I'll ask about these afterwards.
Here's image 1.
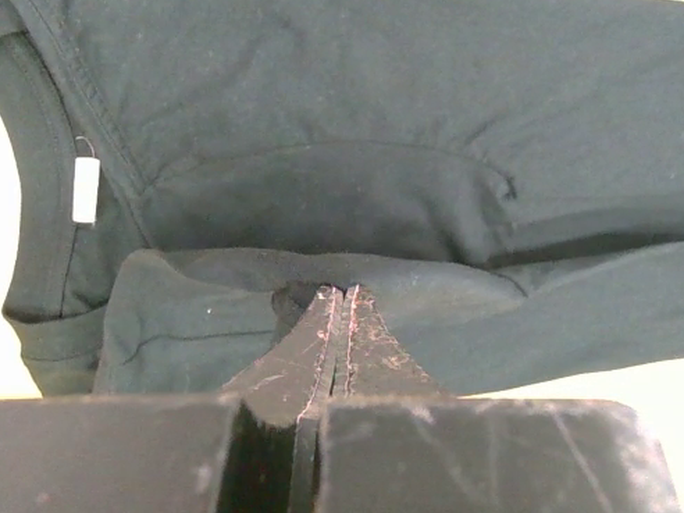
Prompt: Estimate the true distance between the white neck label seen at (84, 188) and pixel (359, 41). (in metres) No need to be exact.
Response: ~0.16 m

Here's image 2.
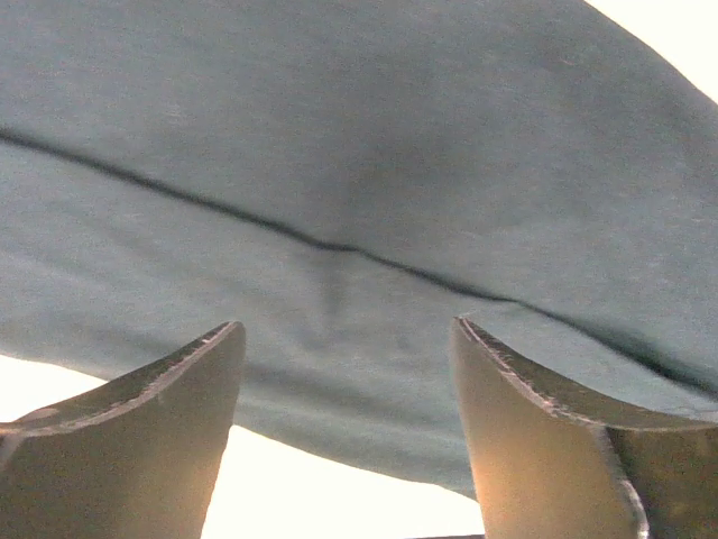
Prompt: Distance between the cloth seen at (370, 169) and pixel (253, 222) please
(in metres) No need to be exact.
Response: 0.05 m or so.

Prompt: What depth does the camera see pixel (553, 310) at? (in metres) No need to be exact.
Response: The camera is 0.20 m from pixel (553, 310).

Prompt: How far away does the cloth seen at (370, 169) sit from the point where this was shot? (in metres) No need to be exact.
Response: About 0.17 m from the camera.

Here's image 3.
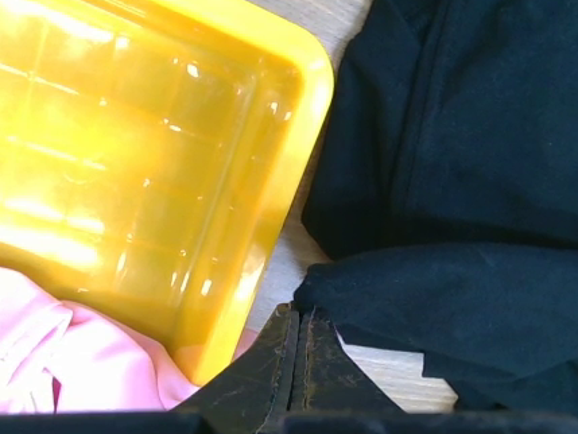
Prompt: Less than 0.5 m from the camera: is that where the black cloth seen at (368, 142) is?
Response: yes

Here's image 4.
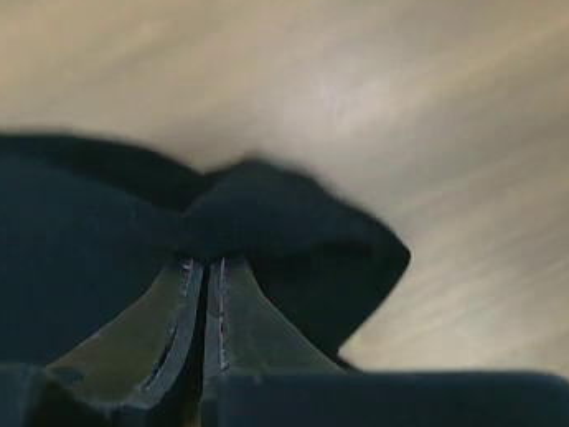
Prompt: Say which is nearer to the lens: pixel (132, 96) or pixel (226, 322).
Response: It looks like pixel (226, 322) is nearer.

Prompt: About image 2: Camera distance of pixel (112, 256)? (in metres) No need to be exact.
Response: 0.19 m.

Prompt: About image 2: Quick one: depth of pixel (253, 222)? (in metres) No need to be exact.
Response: Somewhere near 0.18 m.

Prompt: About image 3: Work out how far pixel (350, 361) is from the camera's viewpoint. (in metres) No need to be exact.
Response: About 0.10 m from the camera.

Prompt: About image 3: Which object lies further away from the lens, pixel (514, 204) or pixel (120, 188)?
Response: I'd go with pixel (514, 204).

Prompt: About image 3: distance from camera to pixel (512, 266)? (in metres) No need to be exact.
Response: Depth: 0.27 m.

